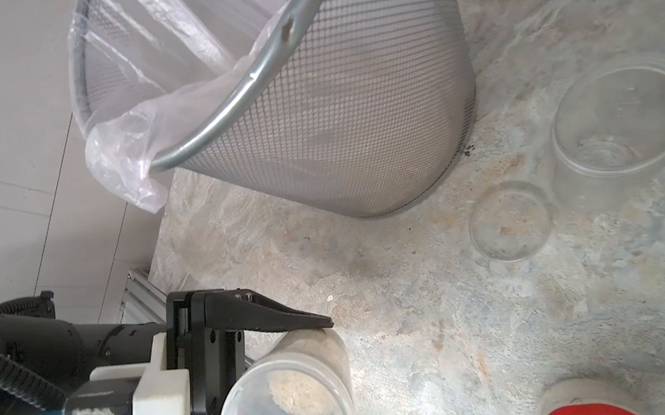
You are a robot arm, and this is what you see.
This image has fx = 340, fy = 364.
* **distance camera to the loose lid @ (509, 221) (m):** 0.351
* **depth at the empty jar @ (617, 117) (m):** 0.233
* **pixel (224, 56) distance from lens (m):** 0.330
